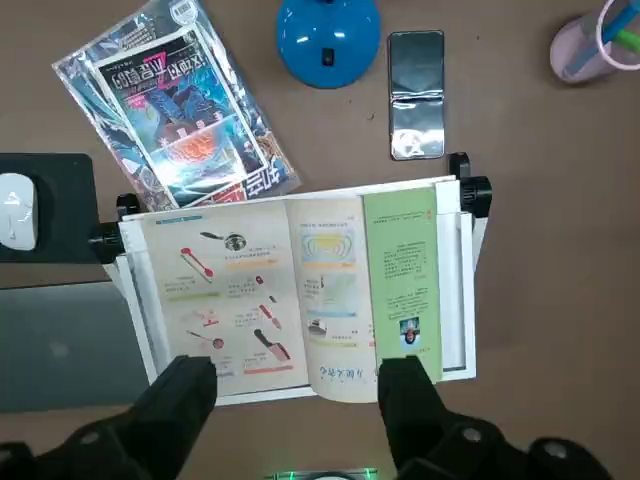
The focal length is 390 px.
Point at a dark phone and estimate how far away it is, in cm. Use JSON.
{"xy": [414, 95], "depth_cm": 52.9}
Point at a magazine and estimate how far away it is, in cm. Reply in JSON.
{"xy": [174, 110], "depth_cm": 51.1}
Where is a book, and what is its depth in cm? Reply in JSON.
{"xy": [301, 289], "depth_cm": 45.3}
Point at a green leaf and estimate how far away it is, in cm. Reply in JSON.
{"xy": [406, 270], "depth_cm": 43.6}
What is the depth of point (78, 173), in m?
0.553
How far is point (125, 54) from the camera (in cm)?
48.4
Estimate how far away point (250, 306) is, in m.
0.468
